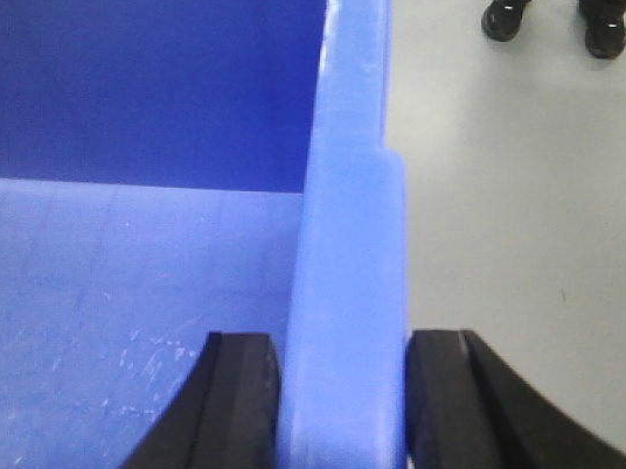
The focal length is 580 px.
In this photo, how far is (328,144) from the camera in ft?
0.38

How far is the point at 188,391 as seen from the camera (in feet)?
0.30

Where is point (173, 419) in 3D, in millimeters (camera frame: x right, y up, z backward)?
(-20, -27, -86)

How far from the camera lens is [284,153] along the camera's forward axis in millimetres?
268

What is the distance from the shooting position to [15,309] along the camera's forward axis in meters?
0.30

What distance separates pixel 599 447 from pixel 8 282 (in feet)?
1.00

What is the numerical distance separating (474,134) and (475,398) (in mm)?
1012

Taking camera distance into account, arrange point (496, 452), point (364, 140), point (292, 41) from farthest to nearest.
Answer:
point (292, 41), point (364, 140), point (496, 452)

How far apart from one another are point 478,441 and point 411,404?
0.81 inches

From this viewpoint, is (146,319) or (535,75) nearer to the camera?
(146,319)

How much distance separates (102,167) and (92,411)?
0.377ft

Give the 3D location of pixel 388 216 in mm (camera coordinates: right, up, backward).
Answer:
(14, 3, -109)

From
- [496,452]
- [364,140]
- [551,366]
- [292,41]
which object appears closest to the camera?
[496,452]

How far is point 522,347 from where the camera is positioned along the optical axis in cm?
103.4

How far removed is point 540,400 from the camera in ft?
0.28

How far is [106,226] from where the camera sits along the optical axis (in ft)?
1.08

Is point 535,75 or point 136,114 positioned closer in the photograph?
point 136,114

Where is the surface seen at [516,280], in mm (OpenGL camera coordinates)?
(362, -82, -1026)

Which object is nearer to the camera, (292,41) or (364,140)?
(364,140)

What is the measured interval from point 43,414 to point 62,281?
68 mm

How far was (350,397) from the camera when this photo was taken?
0.10m

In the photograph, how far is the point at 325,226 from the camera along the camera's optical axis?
10.6cm

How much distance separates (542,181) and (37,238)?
911 millimetres
